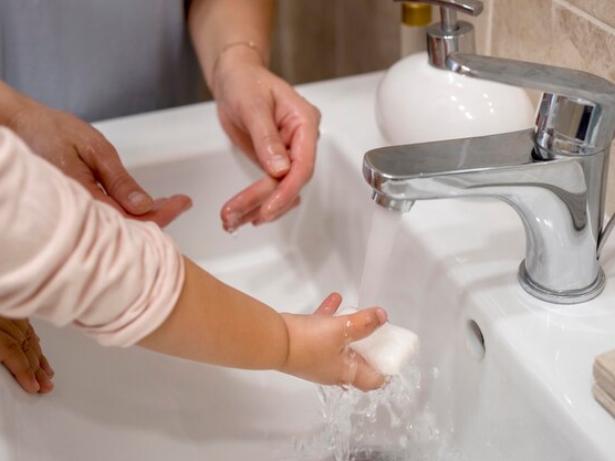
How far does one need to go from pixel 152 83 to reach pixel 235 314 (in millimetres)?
478

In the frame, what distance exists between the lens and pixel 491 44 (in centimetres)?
72

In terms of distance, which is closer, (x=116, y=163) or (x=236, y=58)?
(x=116, y=163)

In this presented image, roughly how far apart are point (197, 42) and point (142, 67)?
0.21 feet

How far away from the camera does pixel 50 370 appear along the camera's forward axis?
57 cm

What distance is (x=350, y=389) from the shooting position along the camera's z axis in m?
0.57

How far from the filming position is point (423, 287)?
60cm

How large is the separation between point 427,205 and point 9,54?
0.44 m

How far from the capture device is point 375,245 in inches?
20.6

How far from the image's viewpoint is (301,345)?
0.49m

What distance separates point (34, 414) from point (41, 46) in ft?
1.30

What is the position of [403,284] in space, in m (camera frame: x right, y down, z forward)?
(0.08, 0.04, 0.63)

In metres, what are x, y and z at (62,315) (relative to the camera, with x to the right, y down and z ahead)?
(-0.12, 0.04, 0.38)

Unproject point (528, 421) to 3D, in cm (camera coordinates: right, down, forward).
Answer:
(14, 12, 49)

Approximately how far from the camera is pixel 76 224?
0.36m

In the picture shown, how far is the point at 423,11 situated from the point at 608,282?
1.18ft

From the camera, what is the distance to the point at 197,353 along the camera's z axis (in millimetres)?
451

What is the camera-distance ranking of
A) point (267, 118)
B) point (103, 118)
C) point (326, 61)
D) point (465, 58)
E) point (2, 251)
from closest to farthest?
point (2, 251), point (465, 58), point (267, 118), point (103, 118), point (326, 61)

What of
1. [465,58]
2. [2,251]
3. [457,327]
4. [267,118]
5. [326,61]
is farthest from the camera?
[326,61]

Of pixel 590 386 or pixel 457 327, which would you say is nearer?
pixel 590 386

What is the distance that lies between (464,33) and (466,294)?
0.63 ft

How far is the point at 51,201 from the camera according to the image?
360mm

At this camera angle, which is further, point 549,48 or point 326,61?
point 326,61
